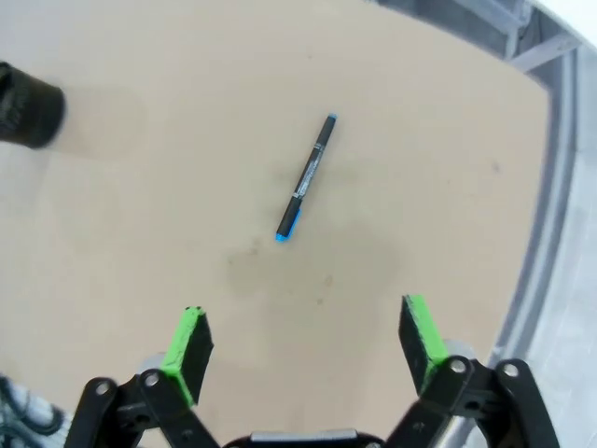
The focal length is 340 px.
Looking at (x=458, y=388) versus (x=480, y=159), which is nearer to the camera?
(x=458, y=388)

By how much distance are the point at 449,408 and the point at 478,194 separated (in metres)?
0.32

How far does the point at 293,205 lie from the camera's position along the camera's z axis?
317mm

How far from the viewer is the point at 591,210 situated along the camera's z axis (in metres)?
1.05

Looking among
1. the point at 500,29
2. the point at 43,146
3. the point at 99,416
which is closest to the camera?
the point at 99,416

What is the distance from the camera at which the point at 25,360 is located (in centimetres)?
32.1

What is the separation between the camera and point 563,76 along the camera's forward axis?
122.6cm

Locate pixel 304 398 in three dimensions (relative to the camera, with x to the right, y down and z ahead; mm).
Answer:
(6, 184, 342)

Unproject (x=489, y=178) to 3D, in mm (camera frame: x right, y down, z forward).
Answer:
(212, -58, 333)

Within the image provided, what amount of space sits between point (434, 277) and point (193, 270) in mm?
249

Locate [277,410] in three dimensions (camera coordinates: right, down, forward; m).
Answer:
(-0.024, 0.201, 0.342)

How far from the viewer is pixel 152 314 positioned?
32.5cm

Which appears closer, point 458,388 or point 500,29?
point 458,388

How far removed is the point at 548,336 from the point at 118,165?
5.172 feet

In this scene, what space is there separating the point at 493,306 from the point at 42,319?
54.4 centimetres

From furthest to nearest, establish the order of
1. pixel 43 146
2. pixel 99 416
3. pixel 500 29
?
1. pixel 500 29
2. pixel 43 146
3. pixel 99 416

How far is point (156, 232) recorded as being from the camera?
0.32 meters

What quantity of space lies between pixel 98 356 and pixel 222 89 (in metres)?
0.33

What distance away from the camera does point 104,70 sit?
30.3 cm

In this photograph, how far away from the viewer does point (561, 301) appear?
3.641 feet

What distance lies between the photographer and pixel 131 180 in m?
0.31

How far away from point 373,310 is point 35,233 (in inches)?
15.48
